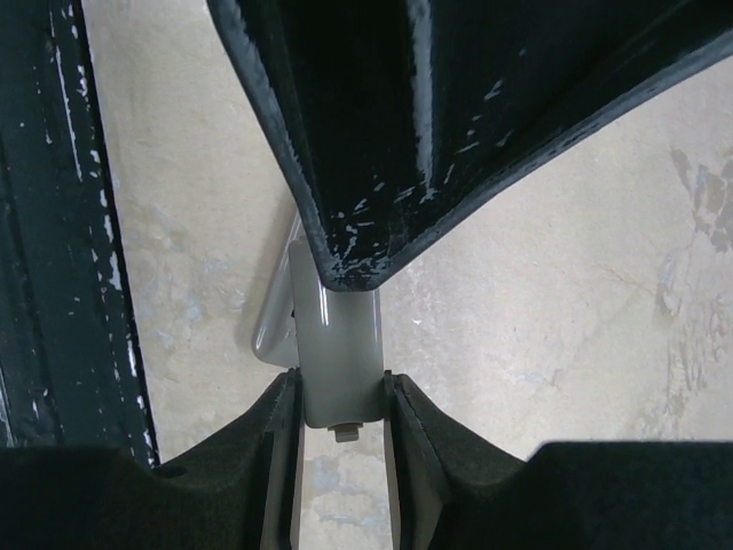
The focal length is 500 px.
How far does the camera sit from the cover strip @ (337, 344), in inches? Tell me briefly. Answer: The depth of the cover strip @ (337, 344) is 5.4 in.
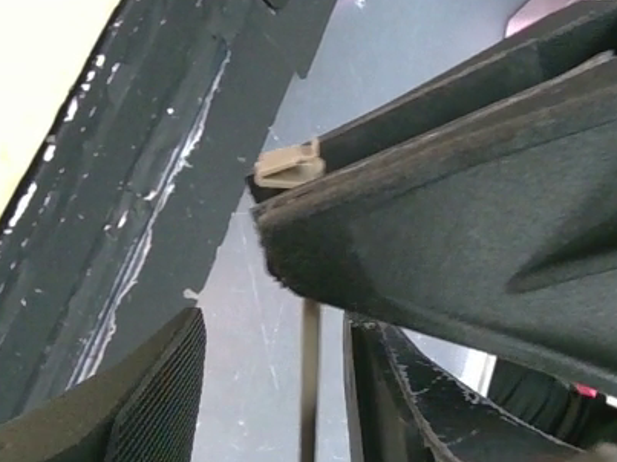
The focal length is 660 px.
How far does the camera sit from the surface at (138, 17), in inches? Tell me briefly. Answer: The depth of the surface at (138, 17) is 11.7 in.
